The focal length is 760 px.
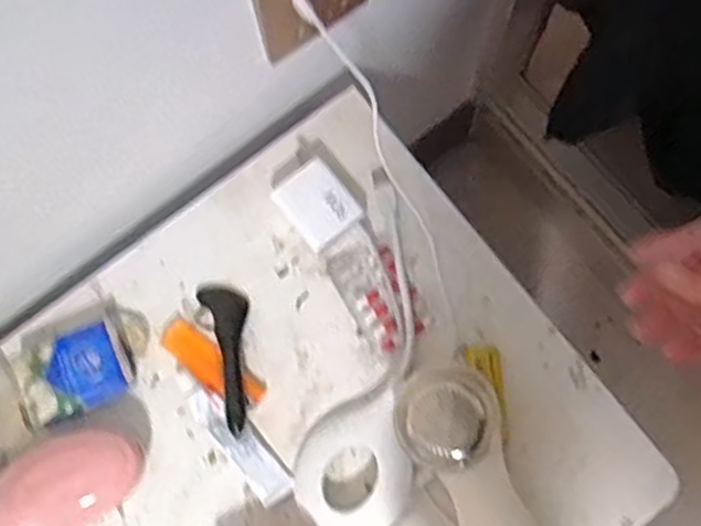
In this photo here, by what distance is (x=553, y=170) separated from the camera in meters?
0.962

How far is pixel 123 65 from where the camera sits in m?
0.679

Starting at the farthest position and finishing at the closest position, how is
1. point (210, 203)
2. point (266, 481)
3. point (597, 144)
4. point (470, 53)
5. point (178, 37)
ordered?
point (597, 144) > point (470, 53) > point (178, 37) > point (210, 203) > point (266, 481)

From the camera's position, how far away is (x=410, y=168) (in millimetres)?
581

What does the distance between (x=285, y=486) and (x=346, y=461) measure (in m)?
0.047

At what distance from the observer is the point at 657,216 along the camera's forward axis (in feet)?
3.127

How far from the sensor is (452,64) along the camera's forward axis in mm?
793

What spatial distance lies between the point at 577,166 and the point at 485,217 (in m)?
0.153

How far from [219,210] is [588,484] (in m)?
0.336

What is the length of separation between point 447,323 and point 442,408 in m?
0.086

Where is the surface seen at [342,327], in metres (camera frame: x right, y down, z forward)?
(-0.006, 0.048, 0.563)

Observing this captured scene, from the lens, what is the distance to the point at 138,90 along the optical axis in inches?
26.71

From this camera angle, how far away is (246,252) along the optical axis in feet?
1.898

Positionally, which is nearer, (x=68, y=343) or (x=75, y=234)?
(x=68, y=343)

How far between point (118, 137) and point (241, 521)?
358 millimetres

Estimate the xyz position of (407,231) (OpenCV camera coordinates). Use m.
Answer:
(0.043, -0.024, 0.571)

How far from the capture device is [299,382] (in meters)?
0.557

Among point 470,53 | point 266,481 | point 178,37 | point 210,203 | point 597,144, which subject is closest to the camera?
point 266,481

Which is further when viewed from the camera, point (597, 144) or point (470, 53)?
point (597, 144)

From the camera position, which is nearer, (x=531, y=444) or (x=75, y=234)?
(x=531, y=444)

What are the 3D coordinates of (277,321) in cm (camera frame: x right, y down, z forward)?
(-5.4, 4.3, 56.6)

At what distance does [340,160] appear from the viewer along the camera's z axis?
592 millimetres

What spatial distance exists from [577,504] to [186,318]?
310 mm
